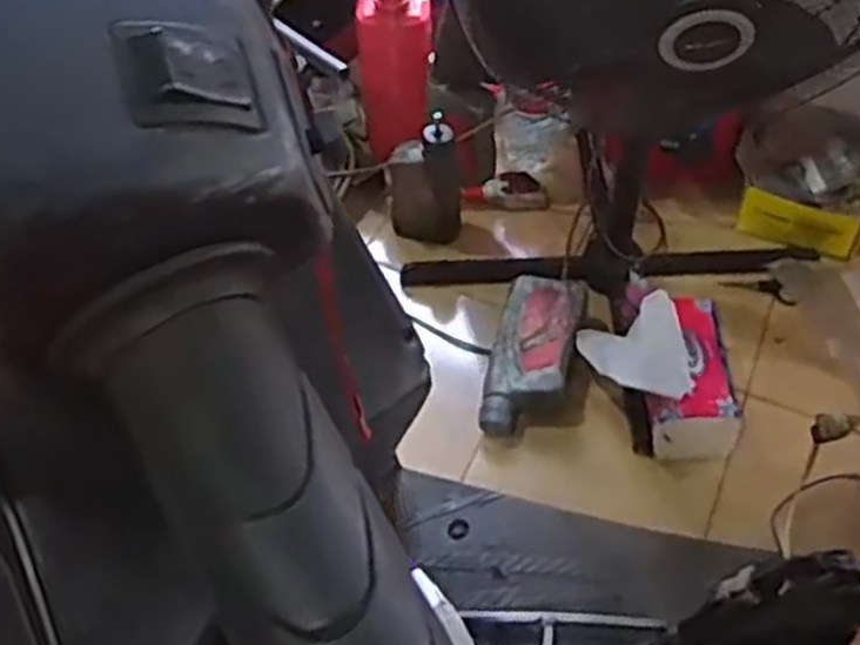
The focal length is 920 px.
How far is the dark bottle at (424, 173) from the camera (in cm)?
134.7
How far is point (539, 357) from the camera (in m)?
1.191
